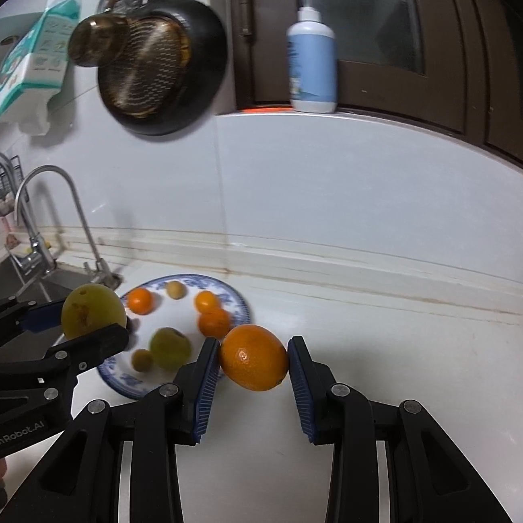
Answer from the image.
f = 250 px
<question>Quick one: is the small orange at (253, 356) under 0.07 m wide?</question>
<answer>yes</answer>
<question>I'm wondering how far the frying pan at (174, 87) is from the small orange at (253, 356). Report lengths in m.</question>
<answer>0.302</answer>
<question>From the camera, how far is the blue-patterned white plate, in m?</question>
<answer>0.332</answer>
<question>If I'm looking through this camera, how far away is the small orange at (253, 356), in m?</question>
<answer>0.108</answer>
